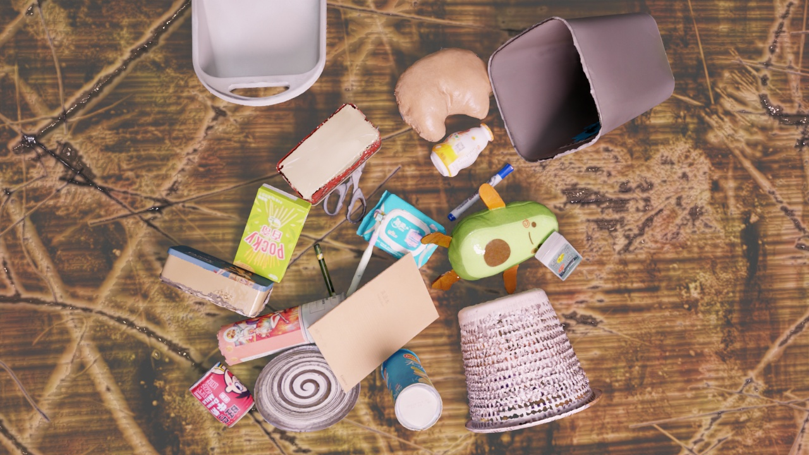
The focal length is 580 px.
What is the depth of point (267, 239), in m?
0.942
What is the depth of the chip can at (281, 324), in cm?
96.7
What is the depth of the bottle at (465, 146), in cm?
99.9
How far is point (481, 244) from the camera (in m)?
0.937
